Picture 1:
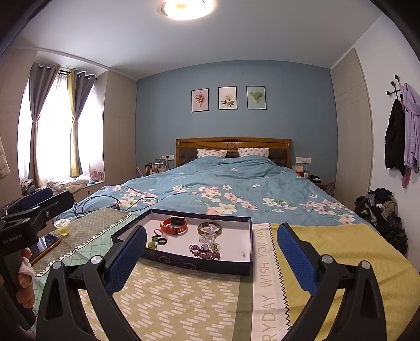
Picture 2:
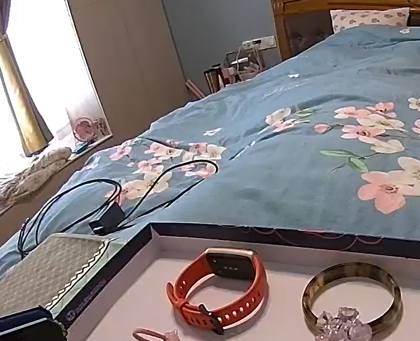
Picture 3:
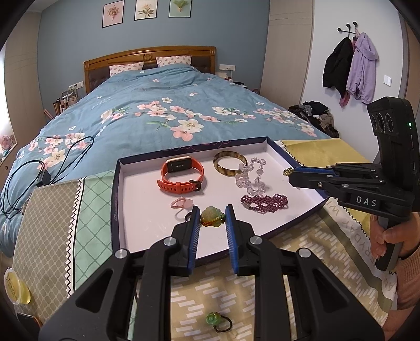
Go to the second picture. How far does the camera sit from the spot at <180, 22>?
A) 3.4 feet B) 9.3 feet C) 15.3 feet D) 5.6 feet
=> B) 9.3 feet
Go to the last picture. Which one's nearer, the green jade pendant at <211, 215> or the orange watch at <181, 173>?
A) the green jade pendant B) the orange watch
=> A) the green jade pendant
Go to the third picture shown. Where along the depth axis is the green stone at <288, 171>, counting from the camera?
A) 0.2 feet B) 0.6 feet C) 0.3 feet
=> B) 0.6 feet
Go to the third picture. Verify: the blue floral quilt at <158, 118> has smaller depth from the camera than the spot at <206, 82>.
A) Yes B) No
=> A) Yes
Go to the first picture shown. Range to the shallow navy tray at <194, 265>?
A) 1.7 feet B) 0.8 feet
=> B) 0.8 feet
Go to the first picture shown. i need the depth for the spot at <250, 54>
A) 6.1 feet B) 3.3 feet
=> A) 6.1 feet
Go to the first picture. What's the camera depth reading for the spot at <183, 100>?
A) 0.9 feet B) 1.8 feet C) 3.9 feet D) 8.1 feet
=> D) 8.1 feet
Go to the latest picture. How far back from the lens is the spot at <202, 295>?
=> 0.4 feet
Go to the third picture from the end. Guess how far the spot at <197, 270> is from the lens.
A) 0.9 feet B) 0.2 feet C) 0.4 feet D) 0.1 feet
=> A) 0.9 feet
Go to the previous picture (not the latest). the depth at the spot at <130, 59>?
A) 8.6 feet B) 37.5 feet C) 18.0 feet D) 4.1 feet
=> A) 8.6 feet
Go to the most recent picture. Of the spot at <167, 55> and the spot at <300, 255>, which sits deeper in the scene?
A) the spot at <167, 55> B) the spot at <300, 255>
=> A) the spot at <167, 55>
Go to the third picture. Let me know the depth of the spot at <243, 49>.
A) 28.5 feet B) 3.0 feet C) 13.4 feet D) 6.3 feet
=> D) 6.3 feet
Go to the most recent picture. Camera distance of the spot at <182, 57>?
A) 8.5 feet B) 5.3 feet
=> B) 5.3 feet
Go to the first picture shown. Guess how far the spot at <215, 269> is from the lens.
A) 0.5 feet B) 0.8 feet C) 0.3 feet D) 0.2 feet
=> B) 0.8 feet
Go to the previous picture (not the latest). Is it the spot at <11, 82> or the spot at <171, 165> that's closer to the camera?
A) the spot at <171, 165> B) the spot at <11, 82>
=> A) the spot at <171, 165>
